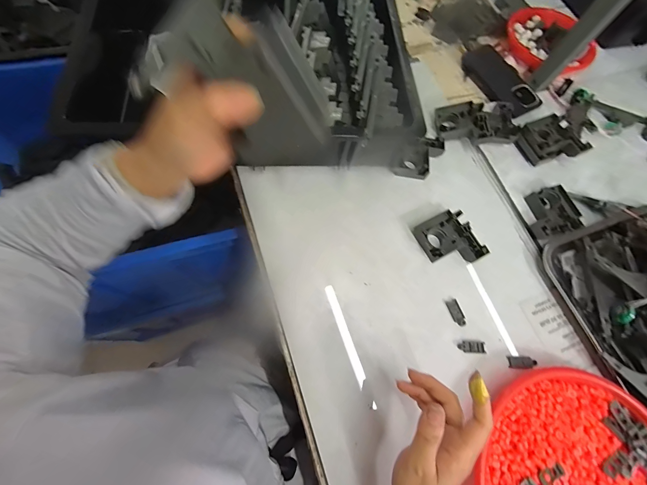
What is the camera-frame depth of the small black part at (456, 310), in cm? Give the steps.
Edges: (449, 298), (462, 326)
Actual size across the line of sight ≈ 4.1 cm
Size in pixels = √((462 - 449)² + (326 - 298)²) = 31 px
Focal length ≈ 290 px
Depth = focal length · actual size / size in pixels = 290 · 4.1 / 31 = 38.4 cm
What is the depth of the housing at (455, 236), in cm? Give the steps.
Edges: (438, 213), (471, 263)
Actual size across the line of sight ≈ 8.6 cm
Size in pixels = √((471 - 438)² + (263 - 213)²) = 60 px
Depth = focal length · actual size / size in pixels = 290 · 8.6 / 60 = 41.6 cm
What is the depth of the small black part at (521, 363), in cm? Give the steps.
Edges: (508, 362), (537, 362)
Actual size across the line of sight ≈ 3.7 cm
Size in pixels = 537 - 508 = 29 px
Depth = focal length · actual size / size in pixels = 290 · 3.7 / 29 = 37.0 cm
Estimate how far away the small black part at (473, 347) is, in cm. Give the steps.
Edges: (456, 345), (484, 347)
Actual size across the line of sight ≈ 3.7 cm
Size in pixels = √((484 - 456)² + (347 - 345)²) = 28 px
Depth = focal length · actual size / size in pixels = 290 · 3.7 / 28 = 38.3 cm
